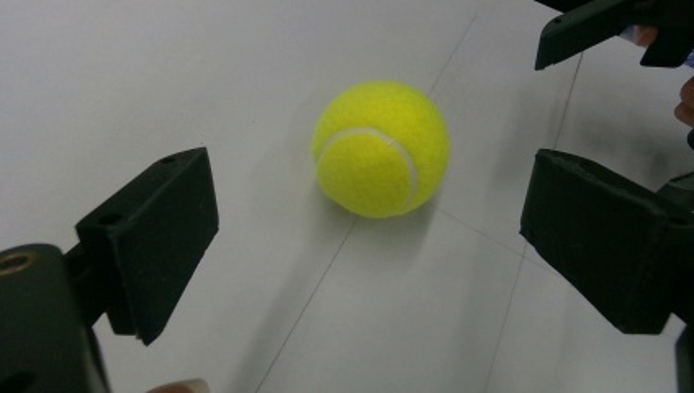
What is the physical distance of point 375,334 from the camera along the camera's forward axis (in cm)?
16.9

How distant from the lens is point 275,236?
0.183 metres

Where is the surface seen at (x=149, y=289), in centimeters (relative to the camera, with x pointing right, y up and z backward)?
(-3.9, -1.8, -7.0)

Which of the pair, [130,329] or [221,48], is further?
[221,48]

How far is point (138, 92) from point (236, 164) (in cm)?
7.7

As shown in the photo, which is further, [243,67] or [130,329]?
[243,67]

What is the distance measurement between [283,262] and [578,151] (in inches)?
8.48

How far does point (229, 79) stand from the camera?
0.742 feet

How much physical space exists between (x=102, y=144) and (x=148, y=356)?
0.114 m

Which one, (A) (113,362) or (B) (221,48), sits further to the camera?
(B) (221,48)

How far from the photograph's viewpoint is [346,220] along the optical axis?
0.195 m

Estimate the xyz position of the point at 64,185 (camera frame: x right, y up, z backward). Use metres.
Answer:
(-0.141, 0.006, -0.176)

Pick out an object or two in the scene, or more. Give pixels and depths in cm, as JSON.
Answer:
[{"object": "ball", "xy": [380, 149], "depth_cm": 14.6}]

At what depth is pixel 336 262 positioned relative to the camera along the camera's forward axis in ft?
0.599

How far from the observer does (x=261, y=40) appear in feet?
0.813

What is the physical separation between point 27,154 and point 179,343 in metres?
0.127

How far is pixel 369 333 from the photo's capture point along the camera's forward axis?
16.9cm

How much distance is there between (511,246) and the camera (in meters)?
0.204
